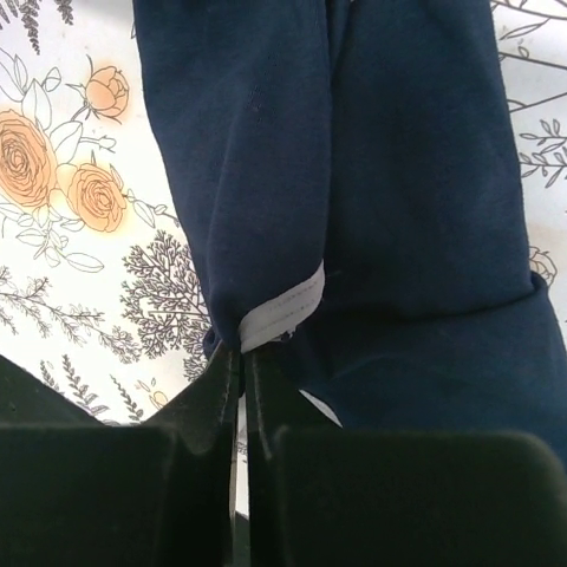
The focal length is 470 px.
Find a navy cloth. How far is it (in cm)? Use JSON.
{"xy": [336, 132], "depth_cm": 12.0}
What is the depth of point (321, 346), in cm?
14.2
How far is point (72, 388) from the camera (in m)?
0.233
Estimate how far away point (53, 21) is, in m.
0.158
